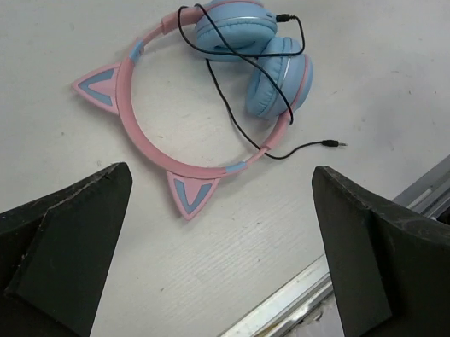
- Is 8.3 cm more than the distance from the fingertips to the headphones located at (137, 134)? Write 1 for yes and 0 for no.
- 0
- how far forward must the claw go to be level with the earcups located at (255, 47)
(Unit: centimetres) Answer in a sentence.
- The approach-axis offset between the TCP and the earcups located at (255, 47) is 21.7 cm.
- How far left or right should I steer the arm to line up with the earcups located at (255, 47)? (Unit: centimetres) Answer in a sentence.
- Measured left/right from the fingertips, the earcups located at (255, 47) sits 2.9 cm to the right.
